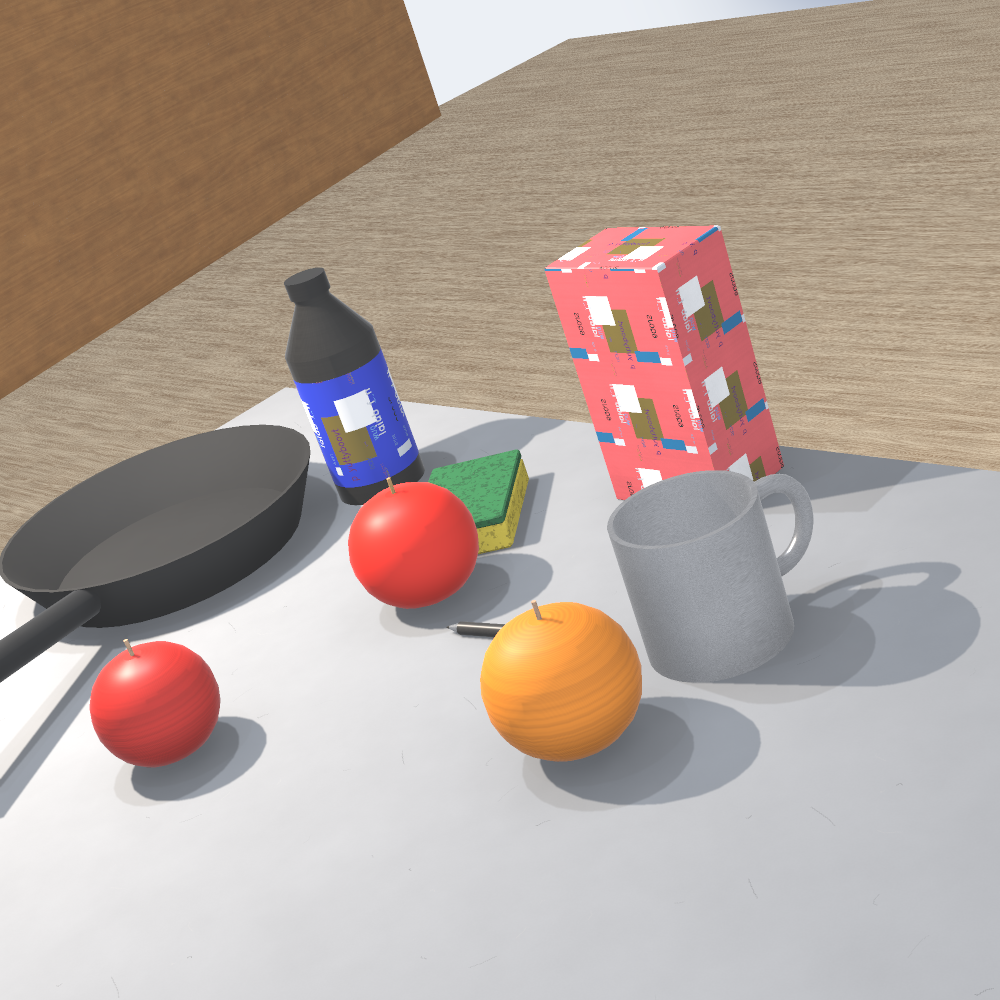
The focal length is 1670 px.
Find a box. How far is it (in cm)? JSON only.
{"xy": [664, 355], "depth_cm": 98.5}
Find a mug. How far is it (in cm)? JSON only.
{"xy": [711, 578], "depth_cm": 83.5}
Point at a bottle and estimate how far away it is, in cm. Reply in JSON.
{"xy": [347, 392], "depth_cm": 117.0}
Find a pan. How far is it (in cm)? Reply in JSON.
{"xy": [154, 530], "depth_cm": 128.0}
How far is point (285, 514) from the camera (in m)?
1.168
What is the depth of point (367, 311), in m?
4.516
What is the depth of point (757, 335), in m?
3.496
